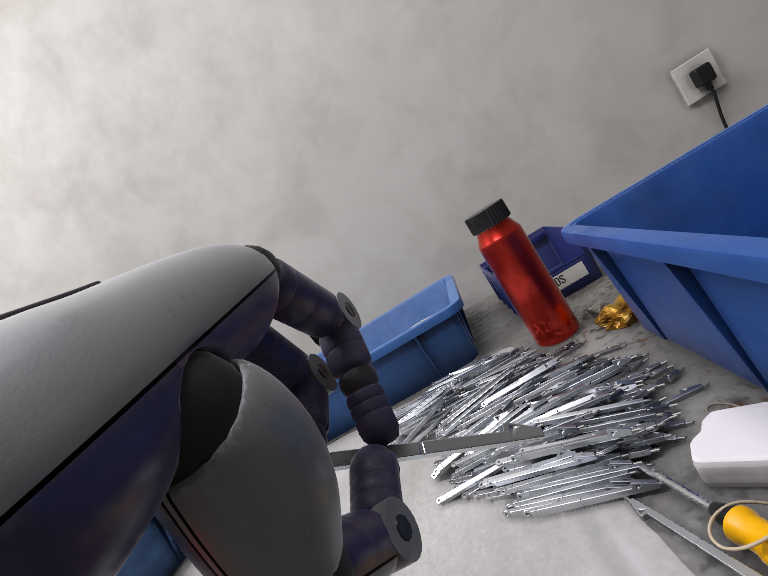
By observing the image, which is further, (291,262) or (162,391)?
(291,262)

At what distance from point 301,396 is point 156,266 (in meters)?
0.079

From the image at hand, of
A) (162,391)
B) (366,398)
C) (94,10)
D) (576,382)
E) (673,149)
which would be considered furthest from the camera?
(94,10)

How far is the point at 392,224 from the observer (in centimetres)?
106.5

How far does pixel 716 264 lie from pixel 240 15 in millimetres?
1134

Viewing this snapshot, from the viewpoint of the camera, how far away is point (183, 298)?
0.085 meters

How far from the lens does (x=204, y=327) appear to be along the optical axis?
3.34 inches

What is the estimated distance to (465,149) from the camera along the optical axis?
1.015 m

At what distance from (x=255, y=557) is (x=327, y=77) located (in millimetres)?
1094

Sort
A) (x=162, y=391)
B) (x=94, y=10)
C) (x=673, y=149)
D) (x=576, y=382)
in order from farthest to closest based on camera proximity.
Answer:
1. (x=94, y=10)
2. (x=673, y=149)
3. (x=576, y=382)
4. (x=162, y=391)

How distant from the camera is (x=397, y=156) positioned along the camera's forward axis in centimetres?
103.6

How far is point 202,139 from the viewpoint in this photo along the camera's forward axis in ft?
3.559

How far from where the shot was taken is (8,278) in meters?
1.219

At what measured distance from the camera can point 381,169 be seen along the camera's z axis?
1.045 meters

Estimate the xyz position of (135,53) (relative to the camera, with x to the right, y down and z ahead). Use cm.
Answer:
(-60.6, -57.2, 106.8)

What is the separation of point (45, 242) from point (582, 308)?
1.334 m

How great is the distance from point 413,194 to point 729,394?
0.804m

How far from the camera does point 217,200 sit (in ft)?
3.633

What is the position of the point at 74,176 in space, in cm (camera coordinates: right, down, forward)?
(-80.8, -29.1, 114.3)

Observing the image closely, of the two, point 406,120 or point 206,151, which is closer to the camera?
point 406,120

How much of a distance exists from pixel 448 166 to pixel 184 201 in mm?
671

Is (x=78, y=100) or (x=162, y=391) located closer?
(x=162, y=391)

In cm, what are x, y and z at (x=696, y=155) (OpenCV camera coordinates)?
(32.5, -13.8, 45.5)
